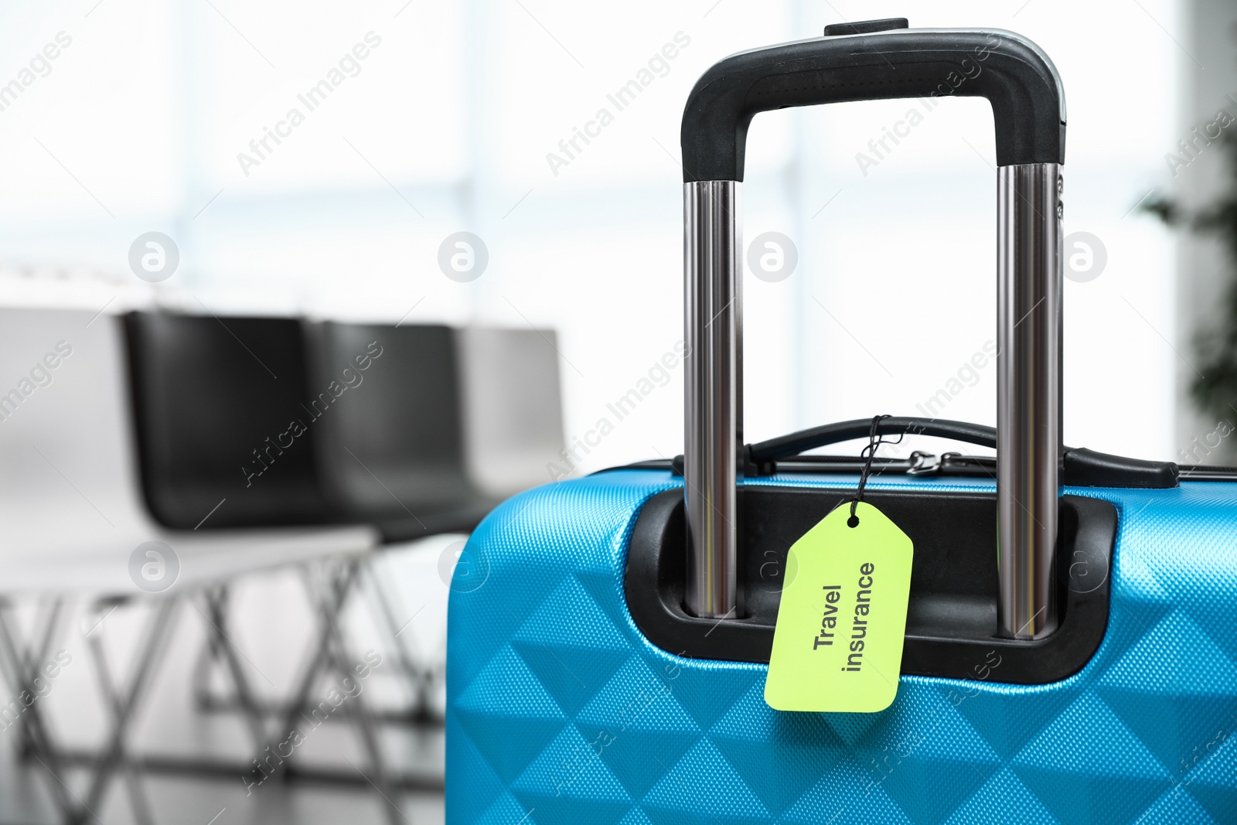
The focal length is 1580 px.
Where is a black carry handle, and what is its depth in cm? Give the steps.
Location: (972, 434)
Endpoints: (750, 445), (1177, 472)
Span in the image = sqrt((1177 - 750)^2 + (472 - 445)^2) = 428 px
Real span ≈ 20.0 cm
Depth = focal length * real span / span in the image = 1580 * 20.0 / 428 = 73.8 cm
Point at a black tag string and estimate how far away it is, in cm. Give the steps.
Location: (867, 465)
Endpoints: (849, 526), (882, 416)
Span in the image = sqrt((882 - 849)^2 + (526 - 416)^2) = 115 px
Real span ≈ 5.5 cm
Depth = focal length * real span / span in the image = 1580 * 5.5 / 115 = 75.6 cm
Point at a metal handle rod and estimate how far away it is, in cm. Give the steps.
Location: (1027, 393)
Endpoints: (1027, 639), (1030, 163)
Span in the image = sqrt((1030 - 1027)^2 + (639 - 163)^2) = 476 px
Real span ≈ 19.9 cm
Depth = focal length * real span / span in the image = 1580 * 19.9 / 476 = 66.1 cm
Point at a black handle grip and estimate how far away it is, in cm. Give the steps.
Location: (877, 80)
Endpoints: (688, 99), (1059, 80)
Span in the image = sqrt((1059 - 688)^2 + (99 - 80)^2) = 371 px
Real span ≈ 16.1 cm
Depth = focal length * real span / span in the image = 1580 * 16.1 / 371 = 68.6 cm
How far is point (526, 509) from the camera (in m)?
0.774
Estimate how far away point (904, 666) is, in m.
0.683
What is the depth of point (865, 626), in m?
0.690
